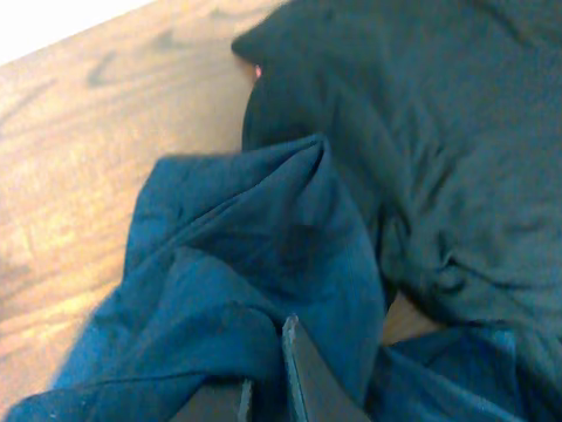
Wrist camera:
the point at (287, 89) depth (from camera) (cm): 39.4
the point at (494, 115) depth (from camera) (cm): 39.1
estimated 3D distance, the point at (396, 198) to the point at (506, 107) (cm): 16.0
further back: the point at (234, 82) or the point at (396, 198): point at (234, 82)
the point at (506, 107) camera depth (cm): 39.4
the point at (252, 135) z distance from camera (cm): 38.7
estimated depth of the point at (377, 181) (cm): 36.2
